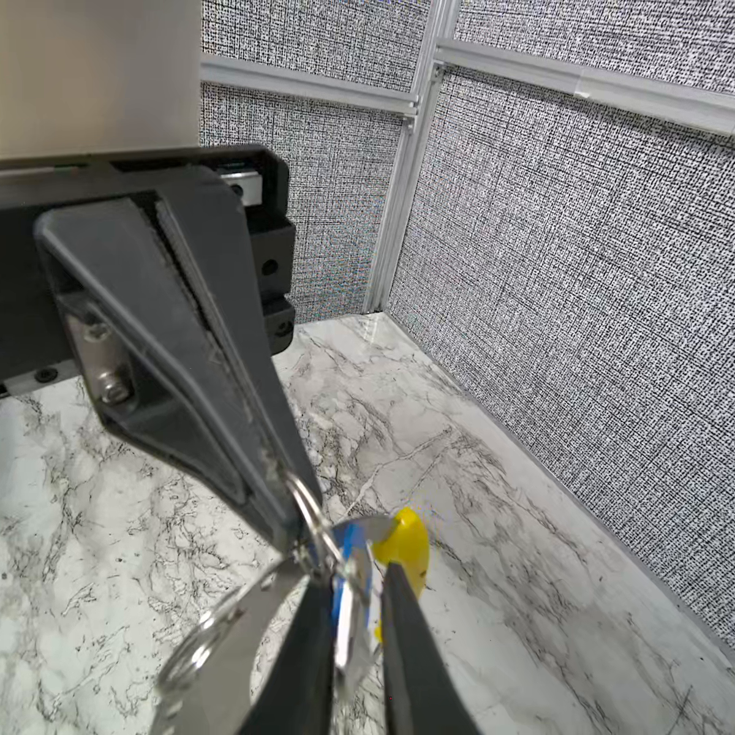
> Is the yellow sleeve at 407,541 offset to the right relative to the end effector?
Yes.
> I need the gripper to get closer to the blue key at 350,559. In the image, should it go down or up?
Up.
> do the fingertips overshoot the yellow sleeve at 407,541 when the gripper goes 4 cm forward?
Yes.
